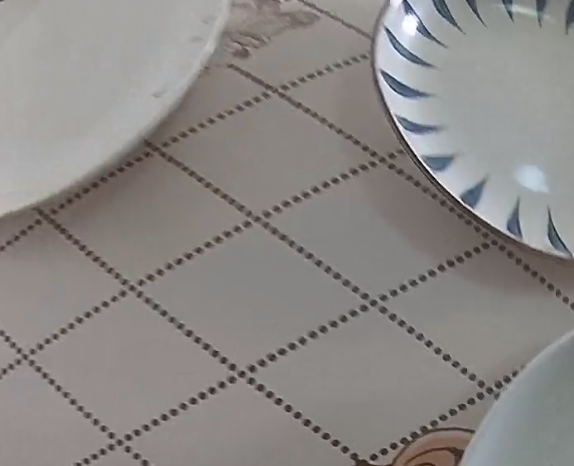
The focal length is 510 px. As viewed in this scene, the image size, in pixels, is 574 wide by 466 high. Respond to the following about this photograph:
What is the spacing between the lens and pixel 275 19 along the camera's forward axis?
0.885ft

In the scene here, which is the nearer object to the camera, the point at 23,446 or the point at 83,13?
the point at 23,446

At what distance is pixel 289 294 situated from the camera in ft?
0.719

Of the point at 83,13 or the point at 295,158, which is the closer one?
the point at 295,158

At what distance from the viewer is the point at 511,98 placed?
0.249 m

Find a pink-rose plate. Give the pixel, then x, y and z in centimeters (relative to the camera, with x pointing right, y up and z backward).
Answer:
(51, 60), at (-14.1, 11.0, -27.2)

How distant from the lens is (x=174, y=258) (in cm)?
22.7

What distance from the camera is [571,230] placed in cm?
22.3

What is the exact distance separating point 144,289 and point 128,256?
0.018 metres

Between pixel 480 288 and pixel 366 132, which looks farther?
pixel 366 132

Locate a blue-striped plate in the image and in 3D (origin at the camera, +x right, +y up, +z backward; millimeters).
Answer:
(540, 106), at (133, 76, -248)

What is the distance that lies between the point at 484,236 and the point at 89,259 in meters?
0.186

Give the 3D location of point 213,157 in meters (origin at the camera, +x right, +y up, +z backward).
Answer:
(-0.036, 0.037, -0.242)

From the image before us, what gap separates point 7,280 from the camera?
0.230 metres

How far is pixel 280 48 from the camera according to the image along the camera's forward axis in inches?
10.33

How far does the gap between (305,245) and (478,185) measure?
0.289 feet

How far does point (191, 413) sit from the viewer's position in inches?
8.06

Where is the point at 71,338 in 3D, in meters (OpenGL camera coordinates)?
(-0.101, -0.044, -0.218)

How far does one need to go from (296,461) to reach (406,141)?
15.0cm
